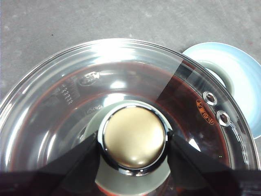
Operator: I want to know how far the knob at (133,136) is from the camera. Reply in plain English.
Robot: Roughly 4.3 inches from the viewpoint.
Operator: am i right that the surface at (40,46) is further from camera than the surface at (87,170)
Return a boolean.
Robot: true
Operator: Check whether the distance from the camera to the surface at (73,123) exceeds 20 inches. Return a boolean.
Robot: false
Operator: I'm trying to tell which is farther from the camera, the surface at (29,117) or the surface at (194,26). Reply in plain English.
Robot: The surface at (194,26) is more distant.
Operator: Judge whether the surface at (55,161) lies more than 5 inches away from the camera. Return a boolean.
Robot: false
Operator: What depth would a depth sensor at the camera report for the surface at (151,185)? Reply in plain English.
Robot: About 5.0 inches from the camera.
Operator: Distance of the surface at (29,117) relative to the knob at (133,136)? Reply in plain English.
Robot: Around 5.2 inches.
